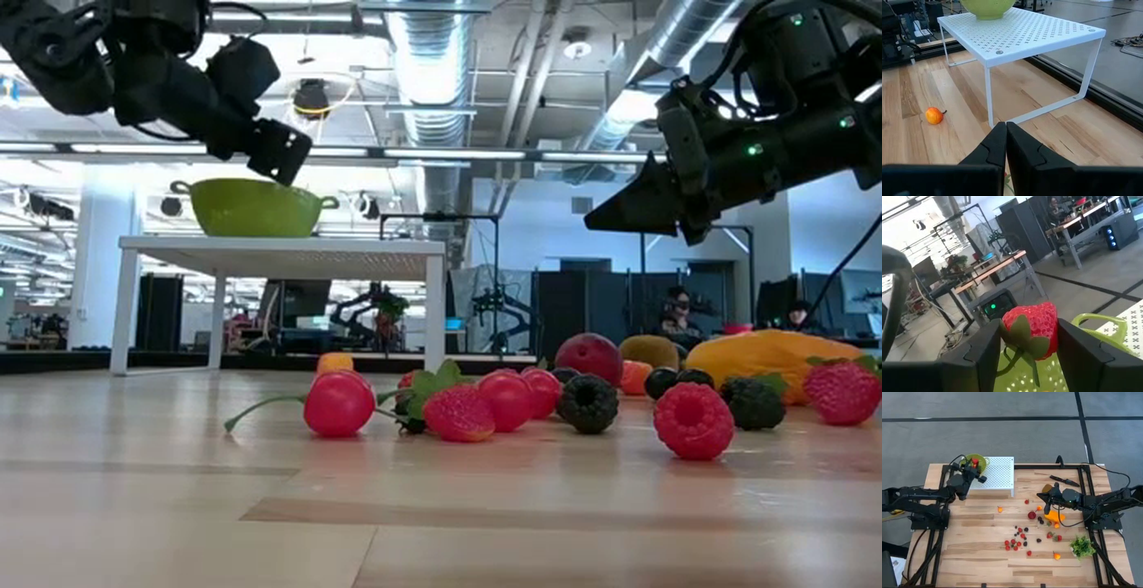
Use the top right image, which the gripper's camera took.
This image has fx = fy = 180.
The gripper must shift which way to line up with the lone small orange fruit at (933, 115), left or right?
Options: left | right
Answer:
left
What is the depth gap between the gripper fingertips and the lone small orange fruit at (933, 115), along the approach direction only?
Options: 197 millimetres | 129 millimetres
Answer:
197 millimetres
